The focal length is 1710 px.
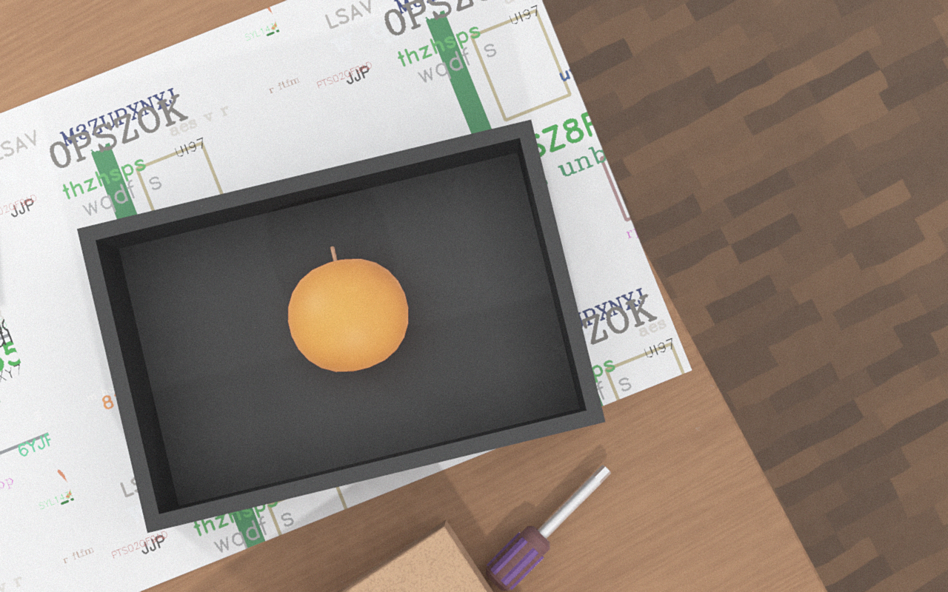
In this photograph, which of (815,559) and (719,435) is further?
(815,559)

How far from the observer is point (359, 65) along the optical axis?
1.18m

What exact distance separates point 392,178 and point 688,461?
278 millimetres

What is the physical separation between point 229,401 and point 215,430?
2.2 cm

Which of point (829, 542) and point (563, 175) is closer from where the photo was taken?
point (563, 175)

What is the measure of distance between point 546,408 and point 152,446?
0.26 m

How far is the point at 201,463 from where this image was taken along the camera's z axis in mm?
1159

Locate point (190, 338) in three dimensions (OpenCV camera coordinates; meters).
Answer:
(-0.193, 0.029, 1.163)

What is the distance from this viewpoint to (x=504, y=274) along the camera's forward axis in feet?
3.82

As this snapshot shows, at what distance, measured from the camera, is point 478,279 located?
116.4 cm

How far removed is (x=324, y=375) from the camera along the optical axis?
116.1 cm

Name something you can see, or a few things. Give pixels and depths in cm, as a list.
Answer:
- screwdriver (535, 539): 113.8 cm

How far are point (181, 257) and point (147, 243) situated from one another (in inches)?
0.97

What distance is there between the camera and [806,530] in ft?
6.61

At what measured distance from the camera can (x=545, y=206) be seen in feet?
3.59

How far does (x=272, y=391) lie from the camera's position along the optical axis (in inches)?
45.70

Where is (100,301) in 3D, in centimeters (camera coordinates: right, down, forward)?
(-23.9, 0.4, 109.2)
